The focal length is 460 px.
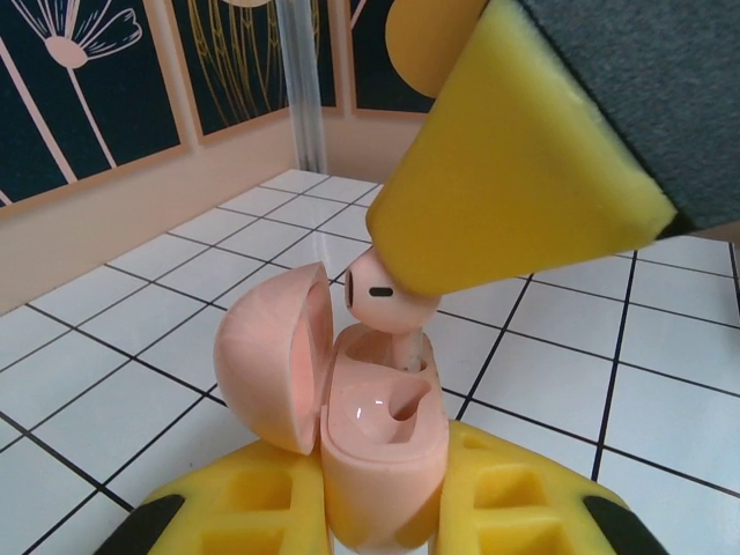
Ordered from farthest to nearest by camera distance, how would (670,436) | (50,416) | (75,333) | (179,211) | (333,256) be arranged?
1. (179,211)
2. (333,256)
3. (75,333)
4. (50,416)
5. (670,436)

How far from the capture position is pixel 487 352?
421 mm

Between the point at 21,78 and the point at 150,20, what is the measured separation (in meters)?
0.18

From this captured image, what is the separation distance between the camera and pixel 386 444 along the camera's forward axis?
6.9 centimetres

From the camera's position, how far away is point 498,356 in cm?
41.4

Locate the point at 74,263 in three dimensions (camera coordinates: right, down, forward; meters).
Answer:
(-0.366, -0.021, 0.565)

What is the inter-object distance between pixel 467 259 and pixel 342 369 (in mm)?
33

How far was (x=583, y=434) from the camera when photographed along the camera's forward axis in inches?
13.37

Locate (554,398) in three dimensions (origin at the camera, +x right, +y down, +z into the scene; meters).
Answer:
(0.152, 0.096, 0.370)

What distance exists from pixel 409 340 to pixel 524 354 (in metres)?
0.36

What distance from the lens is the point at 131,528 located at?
60 millimetres

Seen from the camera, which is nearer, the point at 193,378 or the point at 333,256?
the point at 193,378

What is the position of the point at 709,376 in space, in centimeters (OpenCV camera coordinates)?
(28.8, 8.1, 38.1)

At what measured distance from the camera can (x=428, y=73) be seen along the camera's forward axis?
724mm

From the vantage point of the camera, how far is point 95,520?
0.988ft

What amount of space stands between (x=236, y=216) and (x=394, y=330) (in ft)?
2.19

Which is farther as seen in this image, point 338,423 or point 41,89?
point 41,89

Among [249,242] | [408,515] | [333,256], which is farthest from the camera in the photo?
[249,242]

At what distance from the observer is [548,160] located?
0.166 ft

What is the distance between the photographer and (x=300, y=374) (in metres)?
0.07

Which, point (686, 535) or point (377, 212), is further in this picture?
point (686, 535)

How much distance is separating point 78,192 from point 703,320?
703mm

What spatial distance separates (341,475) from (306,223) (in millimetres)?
617
